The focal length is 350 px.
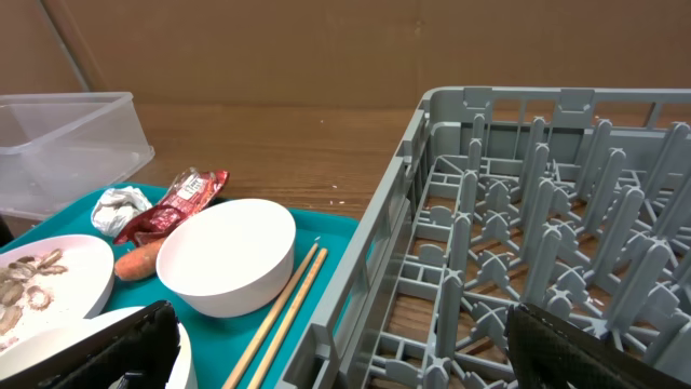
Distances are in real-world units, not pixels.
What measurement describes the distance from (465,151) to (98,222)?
436mm

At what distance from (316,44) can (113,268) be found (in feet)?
1.543

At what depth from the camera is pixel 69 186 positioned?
1.502 feet

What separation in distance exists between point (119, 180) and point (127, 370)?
1.755 feet

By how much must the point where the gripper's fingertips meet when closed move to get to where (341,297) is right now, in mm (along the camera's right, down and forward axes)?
(0, 19, 86)

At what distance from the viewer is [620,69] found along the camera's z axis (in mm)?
482

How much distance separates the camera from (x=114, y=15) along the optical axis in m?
0.743

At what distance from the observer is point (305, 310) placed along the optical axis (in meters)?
0.293

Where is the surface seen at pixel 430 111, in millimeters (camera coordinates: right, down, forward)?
(98, -91, 392)

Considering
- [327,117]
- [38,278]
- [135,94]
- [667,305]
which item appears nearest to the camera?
[667,305]

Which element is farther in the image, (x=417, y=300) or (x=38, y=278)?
(x=38, y=278)

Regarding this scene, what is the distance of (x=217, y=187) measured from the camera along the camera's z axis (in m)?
0.407

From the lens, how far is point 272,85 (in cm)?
69.6

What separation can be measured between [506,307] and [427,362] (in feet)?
0.254

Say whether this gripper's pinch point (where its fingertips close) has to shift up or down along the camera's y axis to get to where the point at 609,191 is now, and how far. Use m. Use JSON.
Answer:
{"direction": "up", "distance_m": 0.036}

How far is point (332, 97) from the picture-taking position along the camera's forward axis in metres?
0.665

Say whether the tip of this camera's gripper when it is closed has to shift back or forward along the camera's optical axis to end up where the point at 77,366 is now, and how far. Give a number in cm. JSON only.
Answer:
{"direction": "back", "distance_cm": 3.4}

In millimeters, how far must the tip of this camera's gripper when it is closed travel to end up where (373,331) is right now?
152

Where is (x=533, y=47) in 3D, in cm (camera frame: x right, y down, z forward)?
(27.7, -21.1, 50.2)

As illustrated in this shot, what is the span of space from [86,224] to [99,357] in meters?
0.465

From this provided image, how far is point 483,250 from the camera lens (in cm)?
31.6

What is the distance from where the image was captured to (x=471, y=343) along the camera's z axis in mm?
245

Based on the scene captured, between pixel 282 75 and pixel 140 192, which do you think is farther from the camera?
pixel 282 75

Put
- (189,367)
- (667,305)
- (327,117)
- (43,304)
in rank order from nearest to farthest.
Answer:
1. (189,367)
2. (667,305)
3. (43,304)
4. (327,117)

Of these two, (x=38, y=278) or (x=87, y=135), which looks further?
(x=87, y=135)

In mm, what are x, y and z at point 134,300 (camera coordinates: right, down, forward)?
(-193, 100, 323)

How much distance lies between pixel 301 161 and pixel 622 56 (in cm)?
46.5
